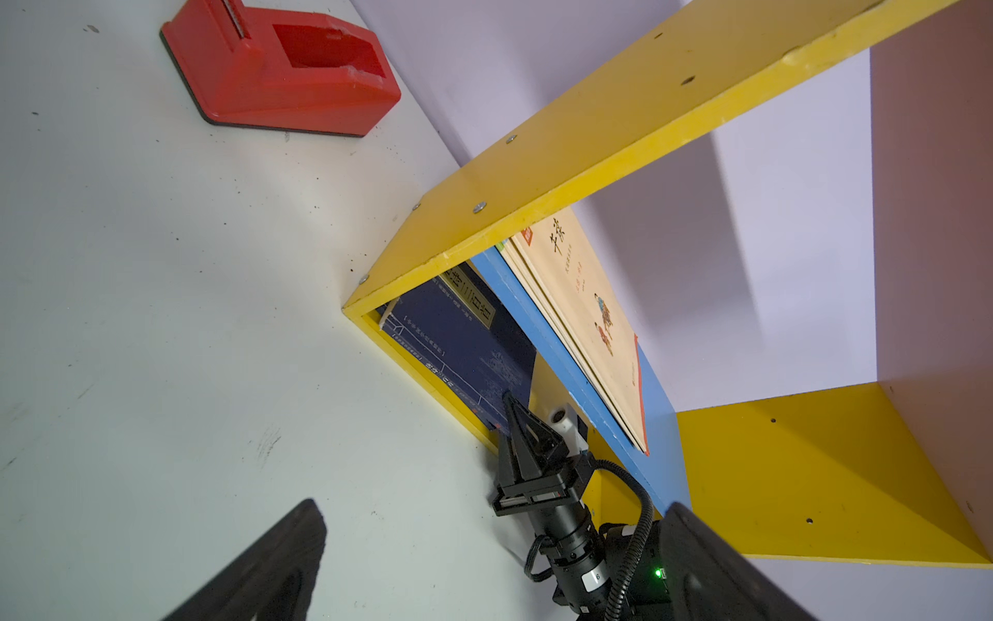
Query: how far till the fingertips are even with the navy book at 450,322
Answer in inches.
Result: 9.8 in
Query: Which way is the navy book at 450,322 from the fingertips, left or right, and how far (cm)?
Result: 4.3 cm to the left
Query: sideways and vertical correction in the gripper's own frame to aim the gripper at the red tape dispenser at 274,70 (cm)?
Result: 14.6 cm to the left / 12.2 cm up
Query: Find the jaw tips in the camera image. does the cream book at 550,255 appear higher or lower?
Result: higher
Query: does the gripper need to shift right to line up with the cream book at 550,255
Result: yes
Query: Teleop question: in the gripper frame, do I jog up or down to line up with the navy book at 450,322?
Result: down
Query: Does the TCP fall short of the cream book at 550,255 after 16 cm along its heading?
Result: yes
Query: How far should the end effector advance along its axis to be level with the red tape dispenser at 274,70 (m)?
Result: 0.216 m
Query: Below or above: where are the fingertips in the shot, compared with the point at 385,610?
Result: above
